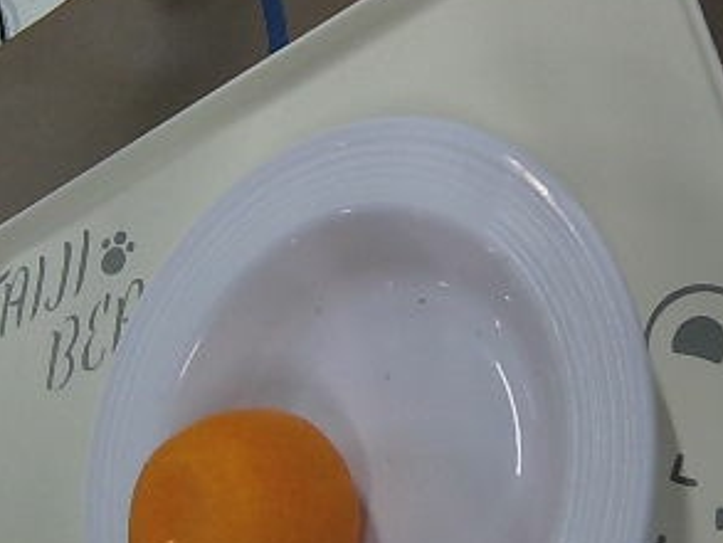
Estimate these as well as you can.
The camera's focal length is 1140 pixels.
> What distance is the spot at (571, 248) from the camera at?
The spot at (571, 248) sits 0.348 metres from the camera.
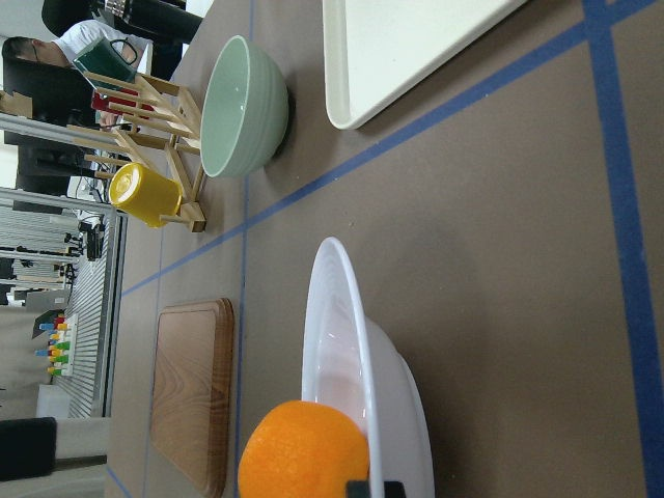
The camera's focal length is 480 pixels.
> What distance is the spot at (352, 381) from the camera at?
The spot at (352, 381) sits 0.261 metres from the camera.
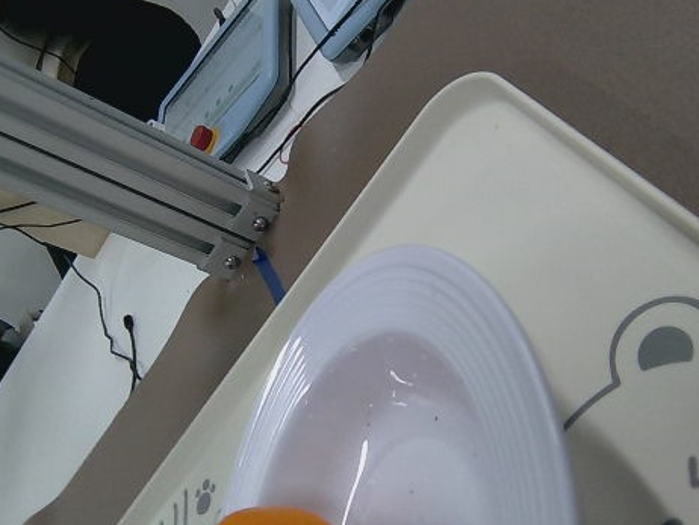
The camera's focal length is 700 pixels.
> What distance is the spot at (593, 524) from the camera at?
The spot at (593, 524) sits 0.209 metres from the camera.
